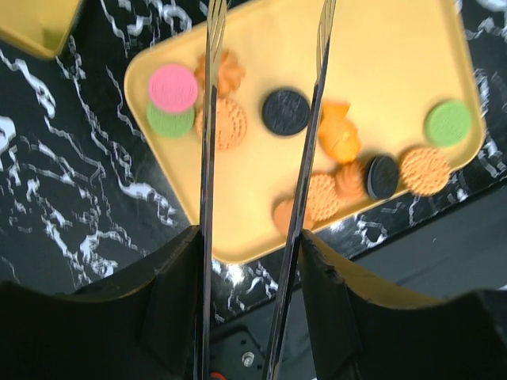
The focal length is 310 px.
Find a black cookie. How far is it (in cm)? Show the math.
Position in the image: (286, 111)
Endpoints: (285, 87), (285, 136)
Size in the image = 136 - 87 = 49 px
True size ≈ 4.5 cm
Depth = focal length * true size / size in the image = 310 * 4.5 / 49 = 28.5 cm
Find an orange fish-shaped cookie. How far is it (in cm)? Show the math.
Position in the image: (341, 134)
Endpoints: (330, 101), (344, 163)
Size in the image = sqrt((344 - 330)^2 + (163 - 101)^2) = 64 px
True size ≈ 6.2 cm
Depth = focal length * true size / size in the image = 310 * 6.2 / 64 = 30.0 cm
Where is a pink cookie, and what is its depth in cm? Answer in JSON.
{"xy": [173, 86], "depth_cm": 27.3}
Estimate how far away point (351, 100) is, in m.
0.301
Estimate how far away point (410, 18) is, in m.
0.286
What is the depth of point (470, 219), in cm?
34.3
